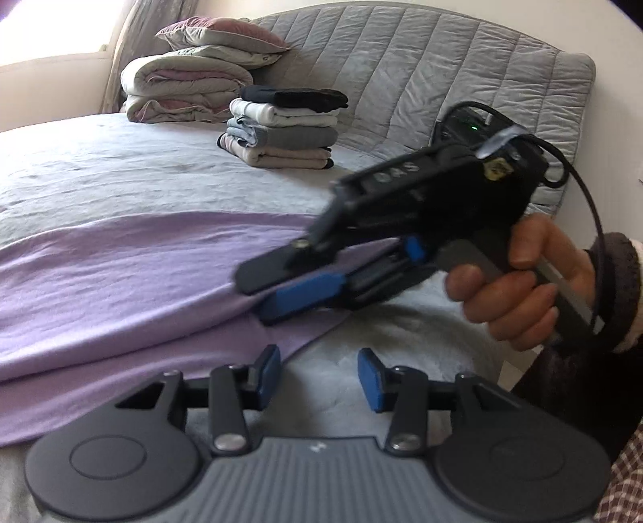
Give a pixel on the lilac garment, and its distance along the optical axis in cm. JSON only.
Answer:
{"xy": [133, 282], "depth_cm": 16.4}

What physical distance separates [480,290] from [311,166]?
507 millimetres

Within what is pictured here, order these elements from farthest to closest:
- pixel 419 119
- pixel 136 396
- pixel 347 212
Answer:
pixel 419 119, pixel 347 212, pixel 136 396

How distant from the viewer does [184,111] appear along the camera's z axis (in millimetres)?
892

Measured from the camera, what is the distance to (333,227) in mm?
130

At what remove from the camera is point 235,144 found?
1.734 feet

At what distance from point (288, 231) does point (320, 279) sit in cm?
10.8

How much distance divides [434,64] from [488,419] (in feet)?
3.28

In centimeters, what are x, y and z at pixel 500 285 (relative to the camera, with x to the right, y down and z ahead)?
(10.0, 0.1, 14.2)

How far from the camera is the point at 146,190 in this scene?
0.996 feet

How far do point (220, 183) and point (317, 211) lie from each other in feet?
0.46

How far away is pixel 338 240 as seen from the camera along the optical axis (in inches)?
5.41

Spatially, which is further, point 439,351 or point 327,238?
point 439,351

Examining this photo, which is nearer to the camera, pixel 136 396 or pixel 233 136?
pixel 136 396

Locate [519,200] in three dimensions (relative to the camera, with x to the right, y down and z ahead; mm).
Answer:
(121, -49, 144)

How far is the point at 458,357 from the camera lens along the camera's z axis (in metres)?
0.19

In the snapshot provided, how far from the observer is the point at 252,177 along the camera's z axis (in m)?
0.44

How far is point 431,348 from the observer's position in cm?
18.9
